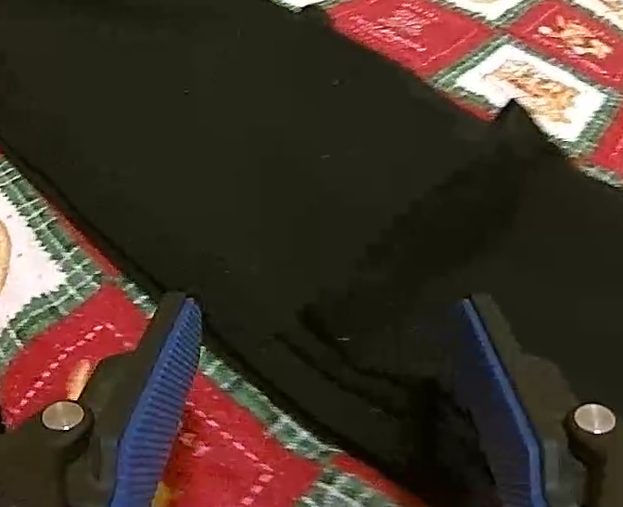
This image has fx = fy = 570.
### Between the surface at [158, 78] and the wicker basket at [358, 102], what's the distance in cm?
This photo doesn't show any wicker basket.

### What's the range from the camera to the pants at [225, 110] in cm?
23.2 cm

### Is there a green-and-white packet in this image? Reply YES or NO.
NO

